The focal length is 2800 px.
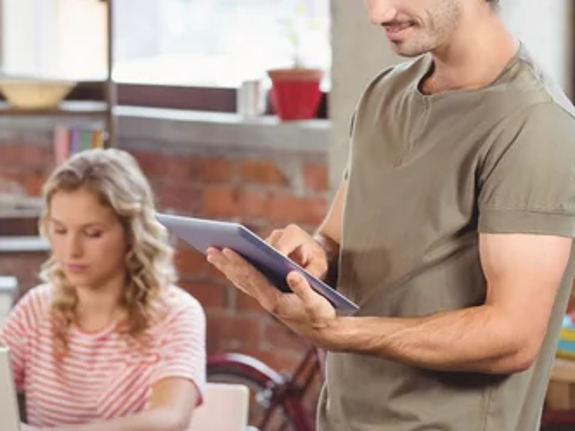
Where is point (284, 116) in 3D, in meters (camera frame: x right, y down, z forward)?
(-0.01, -0.26, 7.50)

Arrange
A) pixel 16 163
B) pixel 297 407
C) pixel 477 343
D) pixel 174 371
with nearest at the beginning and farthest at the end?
pixel 477 343 → pixel 174 371 → pixel 297 407 → pixel 16 163

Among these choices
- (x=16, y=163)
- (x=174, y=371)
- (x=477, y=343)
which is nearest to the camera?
(x=477, y=343)

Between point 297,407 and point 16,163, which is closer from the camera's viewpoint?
point 297,407

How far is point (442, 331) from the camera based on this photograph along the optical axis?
344 cm

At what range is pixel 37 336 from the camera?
18.2ft

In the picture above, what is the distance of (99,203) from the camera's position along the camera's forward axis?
5520 millimetres

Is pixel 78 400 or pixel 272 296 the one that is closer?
pixel 272 296

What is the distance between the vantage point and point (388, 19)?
139 inches

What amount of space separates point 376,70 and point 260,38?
1.32m

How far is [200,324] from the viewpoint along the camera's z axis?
5.46 meters

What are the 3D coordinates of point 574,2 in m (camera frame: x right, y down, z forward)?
(0.70, -0.52, 6.83)

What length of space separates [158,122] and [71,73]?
0.88 metres

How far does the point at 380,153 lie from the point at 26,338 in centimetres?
193

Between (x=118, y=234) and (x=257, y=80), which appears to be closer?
(x=118, y=234)

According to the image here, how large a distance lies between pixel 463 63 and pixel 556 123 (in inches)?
7.3

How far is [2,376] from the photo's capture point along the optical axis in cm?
446

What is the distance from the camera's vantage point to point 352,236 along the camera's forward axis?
3.80m

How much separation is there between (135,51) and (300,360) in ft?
4.56

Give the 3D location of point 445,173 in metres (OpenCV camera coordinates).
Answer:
(0.20, -0.05, 3.61)

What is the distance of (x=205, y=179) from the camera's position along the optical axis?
7.84 m

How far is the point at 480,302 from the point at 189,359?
69.4 inches

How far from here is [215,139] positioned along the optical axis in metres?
7.72
